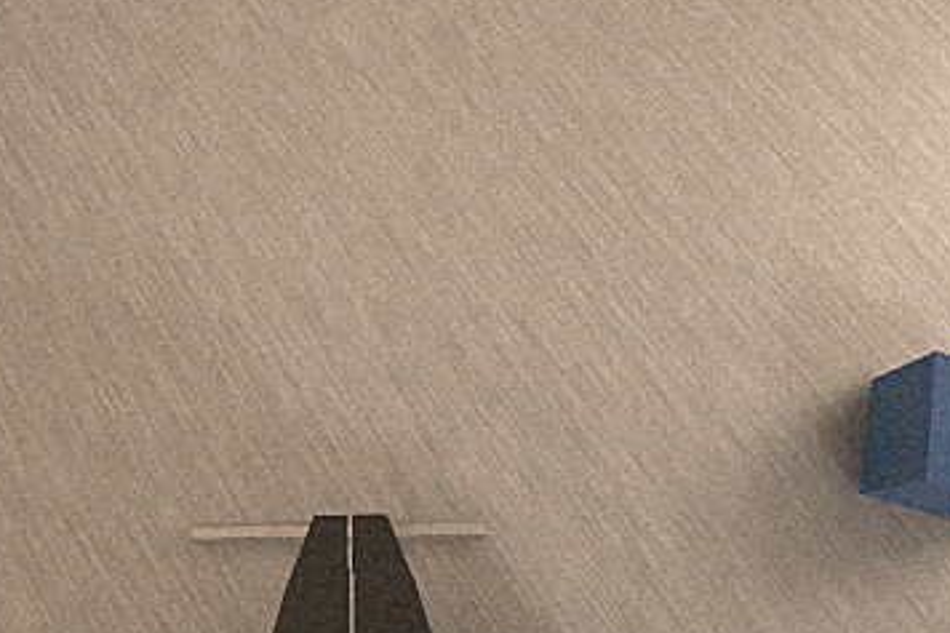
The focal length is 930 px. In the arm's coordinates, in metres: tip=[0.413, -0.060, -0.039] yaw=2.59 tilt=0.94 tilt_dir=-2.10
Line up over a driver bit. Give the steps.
Driver bit: at (300, 527)
Where the gripper would land if lowered straight down: (357, 558)
Gap right in the picture ≈ -0.011 m
Gap up in the picture ≈ 0.006 m
Picture right, in the arm's axes = (cos(yaw), sin(yaw)) = (cos(2.59), sin(2.59)) = (-0.852, 0.524)
Picture up, in the arm's axes = (-sin(yaw), cos(yaw)) = (-0.524, -0.852)
Move = gap right × picture right + gap up × picture up = -0.011 × (-0.852, 0.524) + 0.006 × (-0.524, -0.852) = (0.006, -0.011) m
Goal = tip + move = (0.413, -0.060) + (0.006, -0.011) = (0.419, -0.071) m
Length of the move = √(0.006² + (-0.011)²) = 0.013 m
Already lined up (within 0.02 m)? 0.013 < 0.02, so yes
